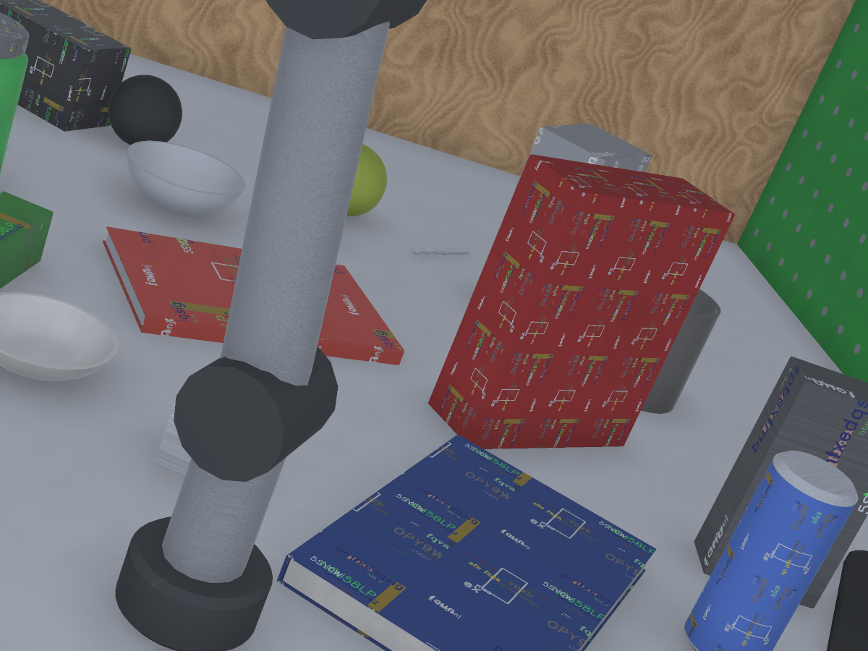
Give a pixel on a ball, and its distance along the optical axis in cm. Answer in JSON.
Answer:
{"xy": [145, 110], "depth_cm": 122.5}

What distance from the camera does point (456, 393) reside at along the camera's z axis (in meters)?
0.984

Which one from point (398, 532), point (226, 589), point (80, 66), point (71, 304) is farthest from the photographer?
point (80, 66)

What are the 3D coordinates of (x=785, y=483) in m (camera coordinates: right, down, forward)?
(0.201, 0.090, 0.787)

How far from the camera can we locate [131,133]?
123.5 centimetres

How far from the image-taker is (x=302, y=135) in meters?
0.585

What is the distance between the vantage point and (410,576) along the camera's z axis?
767 millimetres

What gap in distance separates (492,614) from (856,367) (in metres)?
0.754

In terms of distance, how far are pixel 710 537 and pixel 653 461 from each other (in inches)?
5.16

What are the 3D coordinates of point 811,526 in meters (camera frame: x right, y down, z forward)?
(0.216, 0.115, 0.785)

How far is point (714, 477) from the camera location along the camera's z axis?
1.075 metres

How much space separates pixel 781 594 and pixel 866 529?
1.042 ft

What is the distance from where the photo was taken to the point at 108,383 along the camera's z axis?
0.873 meters

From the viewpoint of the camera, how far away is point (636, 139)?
1638 millimetres

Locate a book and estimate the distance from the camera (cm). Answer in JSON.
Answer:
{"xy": [469, 561], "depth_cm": 80.3}

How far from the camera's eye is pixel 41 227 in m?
0.963

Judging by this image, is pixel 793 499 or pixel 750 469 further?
pixel 750 469

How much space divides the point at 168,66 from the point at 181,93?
0.087 m

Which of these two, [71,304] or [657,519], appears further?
[657,519]
